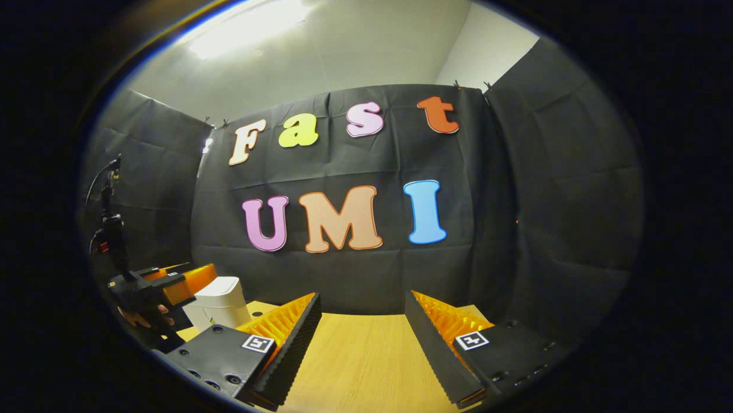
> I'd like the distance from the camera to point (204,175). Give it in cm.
108.4
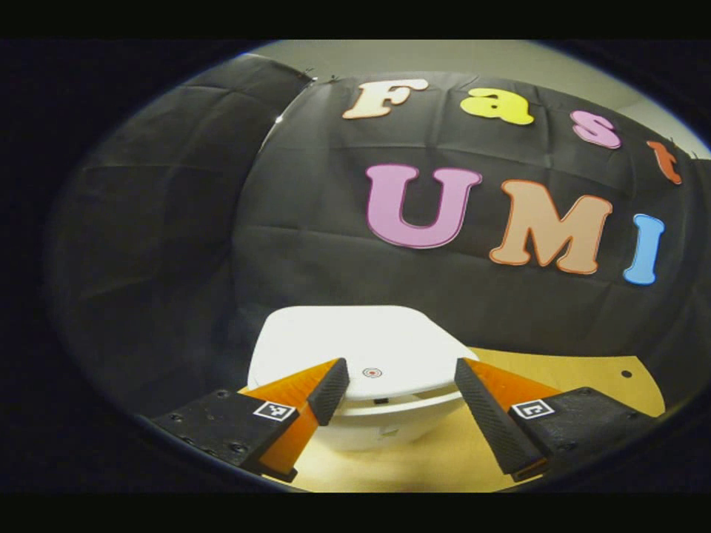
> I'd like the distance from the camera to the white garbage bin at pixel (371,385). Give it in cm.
16.2
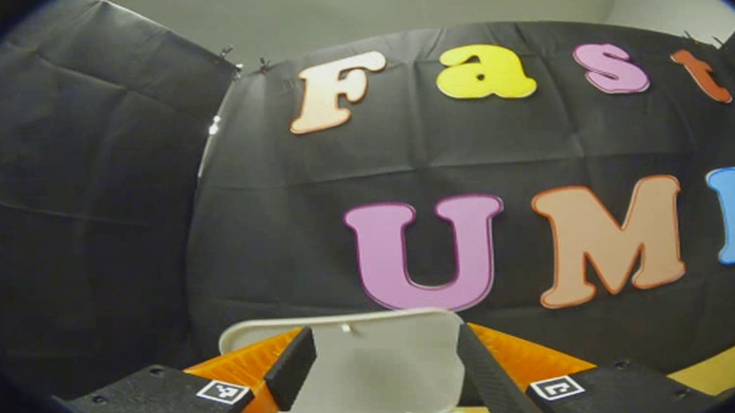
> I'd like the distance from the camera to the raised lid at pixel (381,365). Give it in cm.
20.4
